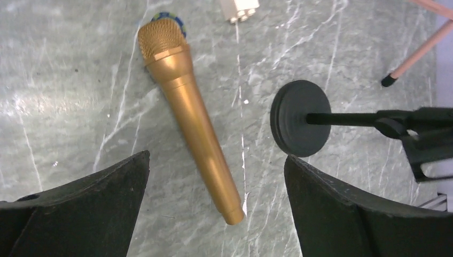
| which closer to hand, the gold microphone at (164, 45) or the small black stand at (302, 117) | the gold microphone |
| the black round-based desk stand at (301, 99) lateral offset from jaws | right: 11.4cm |
